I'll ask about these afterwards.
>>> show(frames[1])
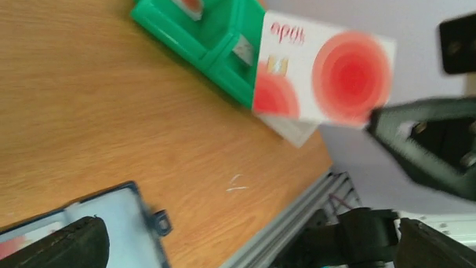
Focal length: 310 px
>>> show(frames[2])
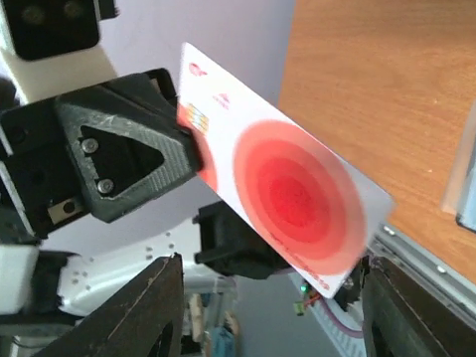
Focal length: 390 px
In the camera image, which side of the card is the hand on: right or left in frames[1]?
left
